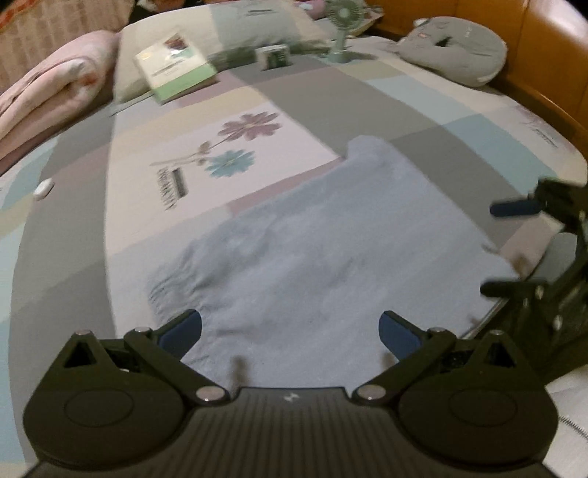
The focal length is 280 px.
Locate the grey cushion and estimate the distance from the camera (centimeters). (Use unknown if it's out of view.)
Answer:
[456, 55], 52.8 centimetres
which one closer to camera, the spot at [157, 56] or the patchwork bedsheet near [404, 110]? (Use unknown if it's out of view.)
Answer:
patchwork bedsheet near [404, 110]
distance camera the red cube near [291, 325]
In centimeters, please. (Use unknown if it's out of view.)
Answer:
unknown
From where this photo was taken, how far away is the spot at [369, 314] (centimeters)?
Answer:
22.1
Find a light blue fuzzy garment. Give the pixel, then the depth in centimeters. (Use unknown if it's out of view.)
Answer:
[331, 250], 25.6 centimetres
